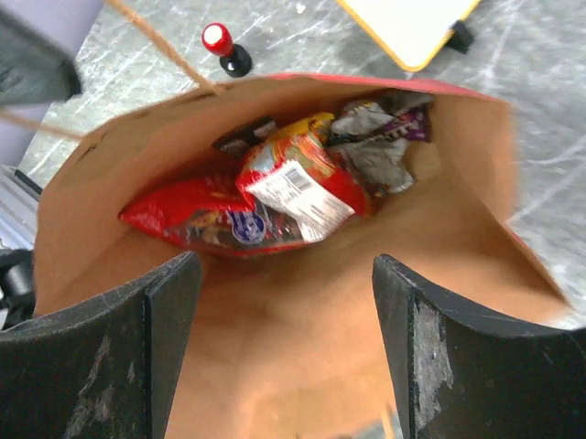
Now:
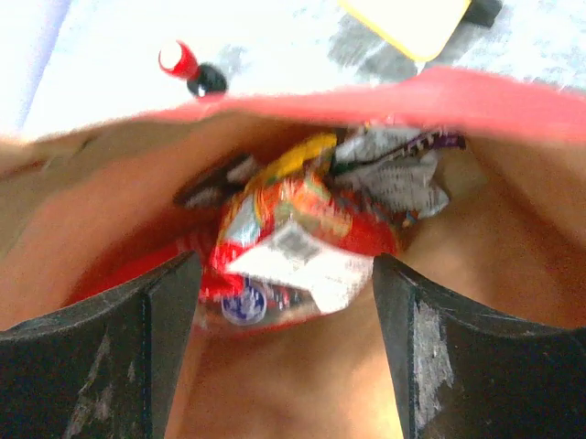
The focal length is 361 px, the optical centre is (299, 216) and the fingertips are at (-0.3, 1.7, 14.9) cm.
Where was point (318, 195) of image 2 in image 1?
[315, 146]
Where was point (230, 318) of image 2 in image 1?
[237, 237]
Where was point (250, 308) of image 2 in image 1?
[253, 232]
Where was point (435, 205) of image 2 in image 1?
[402, 183]
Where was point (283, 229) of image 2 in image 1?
[289, 165]
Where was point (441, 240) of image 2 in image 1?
[403, 210]
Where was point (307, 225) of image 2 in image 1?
[305, 165]
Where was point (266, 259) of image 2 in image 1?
[275, 185]
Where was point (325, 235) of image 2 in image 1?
[316, 173]
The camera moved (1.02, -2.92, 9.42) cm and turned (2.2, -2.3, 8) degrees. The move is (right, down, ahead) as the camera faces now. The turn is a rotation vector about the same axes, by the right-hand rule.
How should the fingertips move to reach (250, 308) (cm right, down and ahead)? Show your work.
In image 1: (253, 232)
Lens distortion: small
With the camera's turn undone = (253, 232) rotated by (-2.2, 2.3, -8) degrees = (271, 251)
Disparity in y = 251 - 308 = -57 px
Pixels from centre = 251 - 216 = 35 px
Depth = (focal length × move down - pixels from centre × move ahead) / disparity = (361 × (-2.92) - 35 × 9.42) / (-57) = (-1054.12 - 329.7) / (-57) = -1383.82 / (-57) = 24.3 cm
Right of the camera = (x - centre x) × depth / focal length = (250 - 299) × 24.3 / 361 = -3.3 cm
Down from the camera = (y - centre y) × depth / focal length = (308 - 216) × 24.3 / 361 = 6.2 cm
From the fingertips = (right, down, depth) - fingertips = (-3.3, 6.2, 24.3) - (-0.3, 1.7, 14.9) = (-3.0, 4.5, 9.4) cm
Between the fingers? no
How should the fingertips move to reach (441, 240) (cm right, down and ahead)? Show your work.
In image 1: (403, 210)
Lens distortion: small
With the camera's turn undone = (403, 210) rotated by (-2.2, 2.3, -8) degrees = (418, 208)
Disparity in y = 208 - 240 = -32 px
Pixels from centre = 208 - 216 = -8 px
Depth = (focal length × move down - pixels from centre × move ahead) / disparity = (361 × (-2.92) - (-8) × 9.42) / (-32) = (-1054.12 - (-75.36)) / (-32) = -978.76 / (-32) = 30.6 cm
Right of the camera = (x - centre x) × depth / focal length = (441 - 299) × 30.6 / 361 = 12.0 cm
Down from the camera = (y - centre y) × depth / focal length = (240 - 216) × 30.6 / 361 = 2.0 cm
From the fingertips = (right, down, depth) - fingertips = (12.0, 2.0, 30.6) - (-0.3, 1.7, 14.9) = (12.3, 0.3, 15.7) cm
Between the fingers? no
